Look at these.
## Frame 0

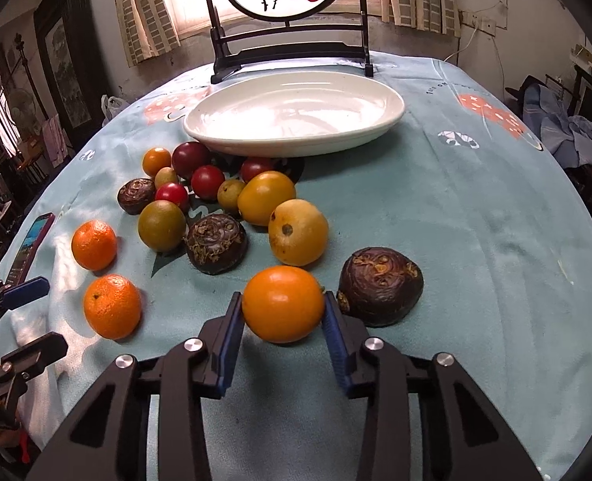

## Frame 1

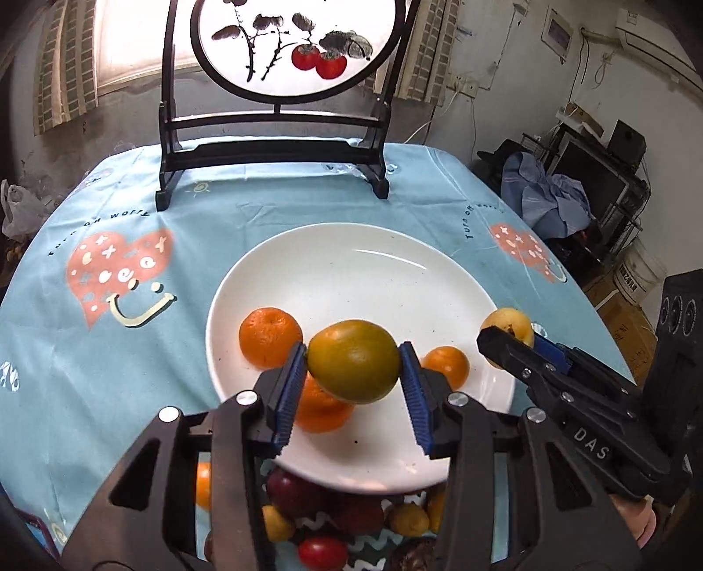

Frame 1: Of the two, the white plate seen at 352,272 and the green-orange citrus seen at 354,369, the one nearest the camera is the green-orange citrus.
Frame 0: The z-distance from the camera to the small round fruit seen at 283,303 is 0.10 m.
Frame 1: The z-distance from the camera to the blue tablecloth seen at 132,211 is 0.28 m.
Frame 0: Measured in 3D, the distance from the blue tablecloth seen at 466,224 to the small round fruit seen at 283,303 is 0.15 m.
